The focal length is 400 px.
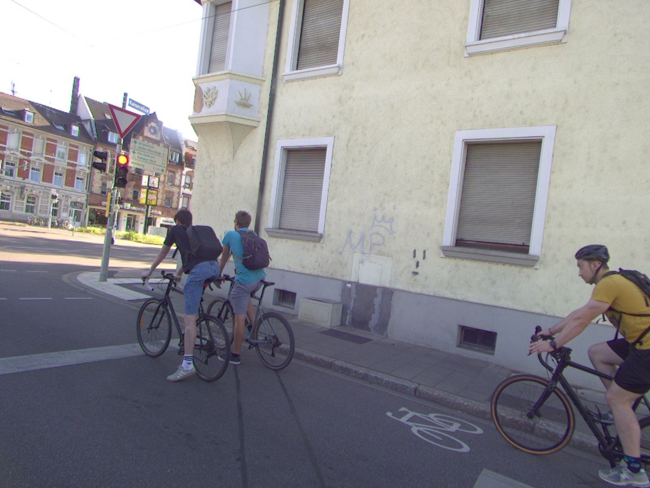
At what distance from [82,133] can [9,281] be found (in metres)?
56.7

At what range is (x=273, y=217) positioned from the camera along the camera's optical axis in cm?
896

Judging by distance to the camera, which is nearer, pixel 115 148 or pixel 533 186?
pixel 533 186

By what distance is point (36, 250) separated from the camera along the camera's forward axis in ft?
53.5

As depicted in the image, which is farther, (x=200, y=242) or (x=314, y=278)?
(x=314, y=278)

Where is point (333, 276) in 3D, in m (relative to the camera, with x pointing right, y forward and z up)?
(0.18, 7.96, -0.63)

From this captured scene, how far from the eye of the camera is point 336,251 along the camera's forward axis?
7.96 m

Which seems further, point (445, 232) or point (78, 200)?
point (78, 200)

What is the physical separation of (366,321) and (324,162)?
333cm

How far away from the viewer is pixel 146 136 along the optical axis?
203 feet

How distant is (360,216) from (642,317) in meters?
5.23

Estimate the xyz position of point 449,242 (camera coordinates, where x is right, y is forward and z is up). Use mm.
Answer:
(2130, 6696, 24)

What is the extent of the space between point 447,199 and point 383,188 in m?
1.25

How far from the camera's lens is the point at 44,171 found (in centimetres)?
5221

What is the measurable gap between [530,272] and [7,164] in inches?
2382

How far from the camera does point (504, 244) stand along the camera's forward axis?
6.35m

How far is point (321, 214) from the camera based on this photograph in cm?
819

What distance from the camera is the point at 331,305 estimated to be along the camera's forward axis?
7.36 meters

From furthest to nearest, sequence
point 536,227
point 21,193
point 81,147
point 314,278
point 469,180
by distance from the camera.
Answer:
1. point 81,147
2. point 21,193
3. point 314,278
4. point 469,180
5. point 536,227

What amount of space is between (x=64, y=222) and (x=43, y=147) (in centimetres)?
984

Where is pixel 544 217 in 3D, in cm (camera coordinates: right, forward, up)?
(332, 590, 38)

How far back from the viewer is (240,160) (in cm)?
965

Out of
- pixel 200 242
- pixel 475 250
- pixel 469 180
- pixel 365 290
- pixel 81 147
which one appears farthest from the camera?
pixel 81 147
